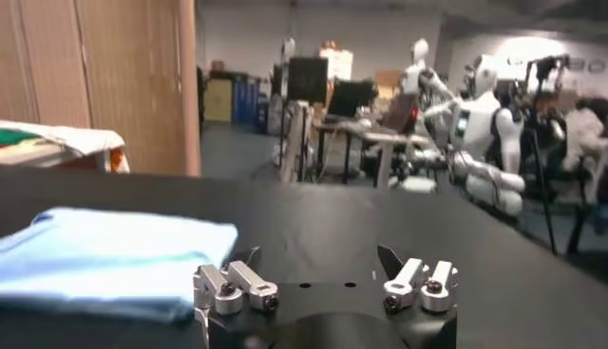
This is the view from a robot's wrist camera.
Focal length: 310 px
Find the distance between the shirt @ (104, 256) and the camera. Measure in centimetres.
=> 34.9 centimetres
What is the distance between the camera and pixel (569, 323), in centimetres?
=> 34.5 centimetres
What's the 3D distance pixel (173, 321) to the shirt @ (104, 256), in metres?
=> 0.120 metres
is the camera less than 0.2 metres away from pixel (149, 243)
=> no
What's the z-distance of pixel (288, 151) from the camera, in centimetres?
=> 295.9 centimetres
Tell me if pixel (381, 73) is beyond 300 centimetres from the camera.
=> yes
